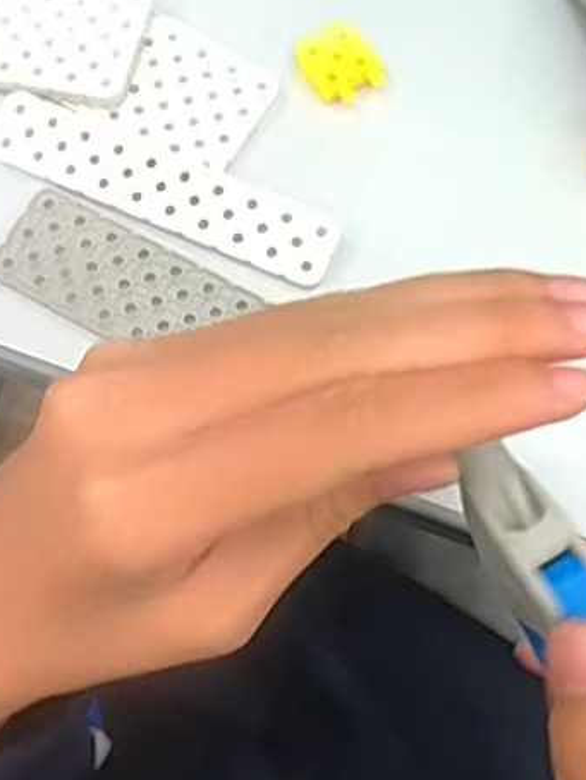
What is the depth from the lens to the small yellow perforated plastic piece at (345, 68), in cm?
35.1
